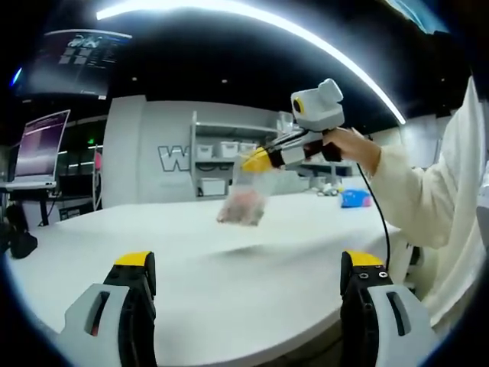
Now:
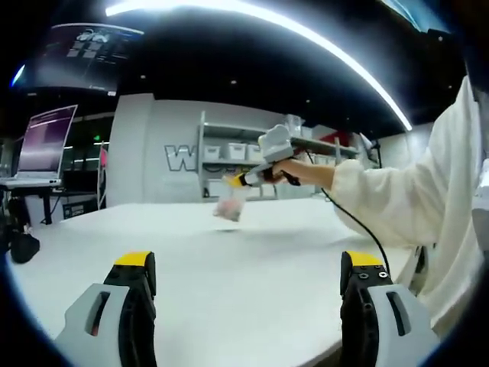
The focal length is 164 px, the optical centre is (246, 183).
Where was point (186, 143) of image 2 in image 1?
[179, 143]
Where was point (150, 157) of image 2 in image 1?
[144, 158]
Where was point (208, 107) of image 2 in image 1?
[199, 107]
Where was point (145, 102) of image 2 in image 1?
[137, 104]
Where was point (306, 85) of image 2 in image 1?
[297, 81]
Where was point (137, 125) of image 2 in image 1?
[130, 127]
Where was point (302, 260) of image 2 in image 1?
[282, 250]
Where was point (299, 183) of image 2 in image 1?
moved
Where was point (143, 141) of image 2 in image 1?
[136, 143]
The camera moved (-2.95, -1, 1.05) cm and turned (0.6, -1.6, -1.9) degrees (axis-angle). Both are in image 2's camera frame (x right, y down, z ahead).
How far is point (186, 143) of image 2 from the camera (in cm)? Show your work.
Same point in image 1: (179, 143)
Lens distortion: too large to triangulate
Depth by eye ~ 275.2 cm
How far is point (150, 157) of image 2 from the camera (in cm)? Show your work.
Same point in image 1: (144, 158)
Lens distortion: too large to triangulate
Depth by eye ~ 244.3 cm
